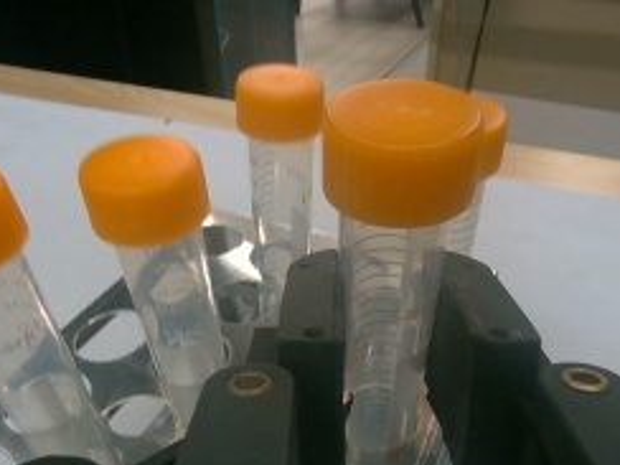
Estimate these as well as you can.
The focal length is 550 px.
How wide is the orange screw cap near [141, 174], so I know how far to open the claw?
(a) 3.7 cm
(b) 1.9 cm
-> b
What's the distance to the orange screw cap near [141, 174] from the camera position?
(a) 4.3 cm
(b) 9.1 cm
-> b
